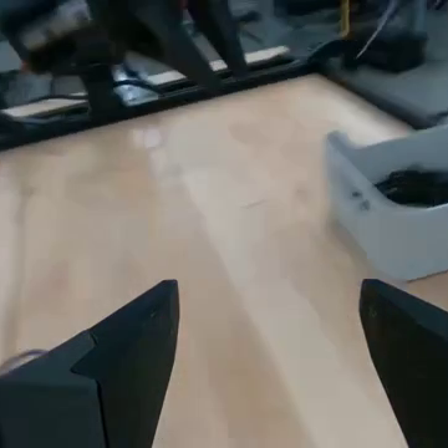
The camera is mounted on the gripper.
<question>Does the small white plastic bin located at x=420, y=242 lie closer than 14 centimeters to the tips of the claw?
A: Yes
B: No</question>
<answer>B</answer>
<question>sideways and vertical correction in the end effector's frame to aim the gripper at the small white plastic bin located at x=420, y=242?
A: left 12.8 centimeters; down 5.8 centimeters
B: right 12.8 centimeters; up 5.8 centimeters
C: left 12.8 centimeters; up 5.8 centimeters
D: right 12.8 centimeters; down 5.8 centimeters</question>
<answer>D</answer>
